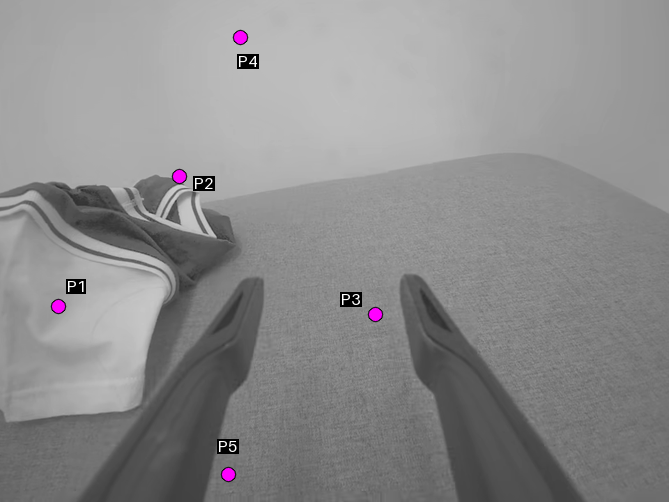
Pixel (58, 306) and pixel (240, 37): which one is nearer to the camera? pixel (58, 306)
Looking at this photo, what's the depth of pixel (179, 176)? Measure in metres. 0.633 m
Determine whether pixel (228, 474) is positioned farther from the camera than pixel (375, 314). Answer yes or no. no
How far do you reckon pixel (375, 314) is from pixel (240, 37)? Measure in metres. 0.515 m
